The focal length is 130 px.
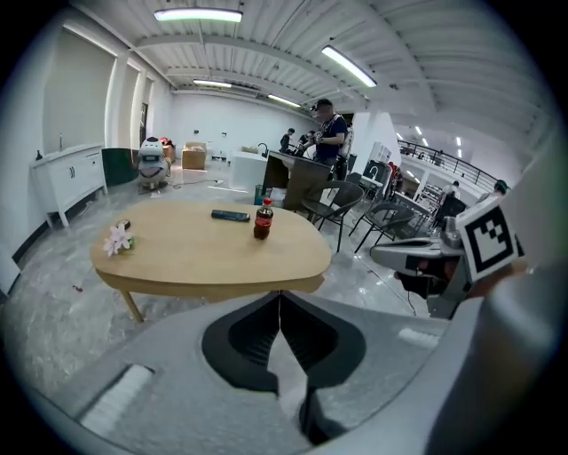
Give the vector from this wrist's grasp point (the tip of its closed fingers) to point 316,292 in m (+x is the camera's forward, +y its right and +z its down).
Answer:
(0.765, 0.242, 0.415)

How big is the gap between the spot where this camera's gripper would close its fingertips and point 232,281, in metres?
0.280

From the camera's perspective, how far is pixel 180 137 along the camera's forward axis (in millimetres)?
3592

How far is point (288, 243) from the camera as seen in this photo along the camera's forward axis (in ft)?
1.781

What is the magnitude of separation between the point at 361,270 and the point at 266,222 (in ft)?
3.872

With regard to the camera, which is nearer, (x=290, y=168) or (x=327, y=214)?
(x=327, y=214)

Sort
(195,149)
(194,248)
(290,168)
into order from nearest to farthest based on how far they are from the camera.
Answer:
(194,248), (290,168), (195,149)

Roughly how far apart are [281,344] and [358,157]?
4132 millimetres

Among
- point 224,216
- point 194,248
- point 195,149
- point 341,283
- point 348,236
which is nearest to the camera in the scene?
point 194,248

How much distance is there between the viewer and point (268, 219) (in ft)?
1.537

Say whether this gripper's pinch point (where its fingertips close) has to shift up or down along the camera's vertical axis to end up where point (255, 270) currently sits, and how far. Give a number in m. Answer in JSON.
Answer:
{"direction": "down", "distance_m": 0.078}

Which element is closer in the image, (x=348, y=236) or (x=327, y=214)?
(x=327, y=214)

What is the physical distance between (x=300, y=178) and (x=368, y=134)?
3.218m

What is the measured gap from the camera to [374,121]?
8.316 ft

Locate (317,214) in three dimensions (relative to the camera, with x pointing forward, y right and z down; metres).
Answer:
(1.062, 0.294, -0.096)

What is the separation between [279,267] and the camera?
16.57 inches

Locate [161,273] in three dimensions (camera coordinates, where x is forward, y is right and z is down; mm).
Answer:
(281, -324, 127)

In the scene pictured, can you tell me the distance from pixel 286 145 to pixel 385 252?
1584 mm

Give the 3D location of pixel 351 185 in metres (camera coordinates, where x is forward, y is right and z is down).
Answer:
(1.213, 0.694, -0.408)

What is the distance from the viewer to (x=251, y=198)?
2.037 metres

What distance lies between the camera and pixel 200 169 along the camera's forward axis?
3.017 meters

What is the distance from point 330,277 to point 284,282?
0.792 m

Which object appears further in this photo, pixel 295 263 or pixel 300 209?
pixel 300 209

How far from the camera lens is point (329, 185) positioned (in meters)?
1.356

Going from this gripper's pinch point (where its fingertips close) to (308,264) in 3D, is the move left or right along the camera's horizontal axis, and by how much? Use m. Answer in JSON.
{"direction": "right", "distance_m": 0.089}

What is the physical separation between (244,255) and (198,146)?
4062mm

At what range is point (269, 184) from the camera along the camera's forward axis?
6.459ft
